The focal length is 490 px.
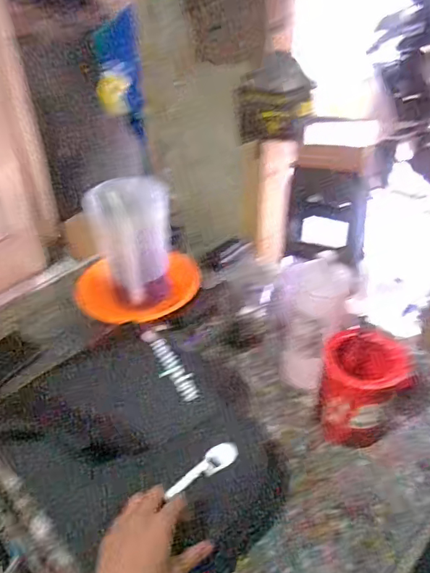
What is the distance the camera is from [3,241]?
2.065 meters

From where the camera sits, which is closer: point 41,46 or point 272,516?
point 272,516

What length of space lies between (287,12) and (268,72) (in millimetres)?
101

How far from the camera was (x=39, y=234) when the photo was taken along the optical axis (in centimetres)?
220.5

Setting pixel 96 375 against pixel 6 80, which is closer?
pixel 96 375

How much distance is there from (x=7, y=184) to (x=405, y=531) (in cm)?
193.8

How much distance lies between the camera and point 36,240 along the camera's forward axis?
219.0 cm

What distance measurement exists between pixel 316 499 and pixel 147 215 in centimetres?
53.7

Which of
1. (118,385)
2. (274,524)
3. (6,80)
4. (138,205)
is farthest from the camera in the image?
(6,80)

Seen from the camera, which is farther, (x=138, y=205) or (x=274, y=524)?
(x=138, y=205)

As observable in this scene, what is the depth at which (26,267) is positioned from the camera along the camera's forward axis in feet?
7.076

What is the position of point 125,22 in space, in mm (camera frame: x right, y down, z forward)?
(-347, -1027, 1956)

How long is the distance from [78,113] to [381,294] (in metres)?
1.572

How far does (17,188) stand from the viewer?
6.826ft

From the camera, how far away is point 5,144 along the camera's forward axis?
1989 millimetres

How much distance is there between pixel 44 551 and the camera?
587 mm

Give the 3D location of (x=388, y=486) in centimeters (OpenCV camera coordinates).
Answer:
(23.9, 27.7, 65.9)

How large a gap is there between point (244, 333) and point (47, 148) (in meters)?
1.675

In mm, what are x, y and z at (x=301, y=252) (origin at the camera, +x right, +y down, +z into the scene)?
(405, -157, 2291)

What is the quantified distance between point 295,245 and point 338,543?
5.915 feet

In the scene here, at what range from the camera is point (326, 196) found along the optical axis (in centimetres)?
210.9

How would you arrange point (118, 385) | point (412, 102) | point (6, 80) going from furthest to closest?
point (412, 102) → point (6, 80) → point (118, 385)

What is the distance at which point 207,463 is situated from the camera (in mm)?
631
